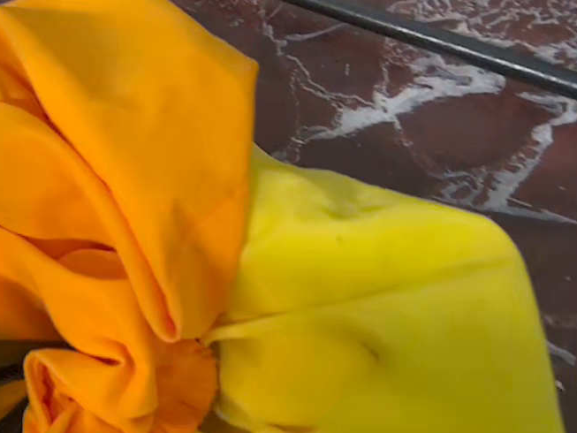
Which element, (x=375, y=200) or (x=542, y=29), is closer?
(x=375, y=200)

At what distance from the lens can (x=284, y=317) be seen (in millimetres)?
210

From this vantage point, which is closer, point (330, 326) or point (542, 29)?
point (330, 326)

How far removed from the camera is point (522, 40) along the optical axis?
0.356 metres

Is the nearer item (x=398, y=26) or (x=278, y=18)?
(x=398, y=26)

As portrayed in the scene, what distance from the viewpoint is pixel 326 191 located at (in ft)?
0.727

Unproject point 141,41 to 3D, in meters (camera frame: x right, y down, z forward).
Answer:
(-0.055, -0.061, 0.212)

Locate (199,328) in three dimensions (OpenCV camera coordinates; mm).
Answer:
(-31, 33, 197)

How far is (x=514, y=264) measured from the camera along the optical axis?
0.203 meters

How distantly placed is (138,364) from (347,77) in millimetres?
229

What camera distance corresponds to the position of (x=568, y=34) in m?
0.353

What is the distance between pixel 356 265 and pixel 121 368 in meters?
0.084

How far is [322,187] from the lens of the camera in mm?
223

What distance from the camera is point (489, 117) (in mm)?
341

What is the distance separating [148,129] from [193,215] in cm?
3.1

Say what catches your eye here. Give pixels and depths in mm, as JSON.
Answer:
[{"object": "yellow shorts", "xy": [372, 292], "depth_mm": 208}]

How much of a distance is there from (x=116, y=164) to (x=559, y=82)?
0.816 feet

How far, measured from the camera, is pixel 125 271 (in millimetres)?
195
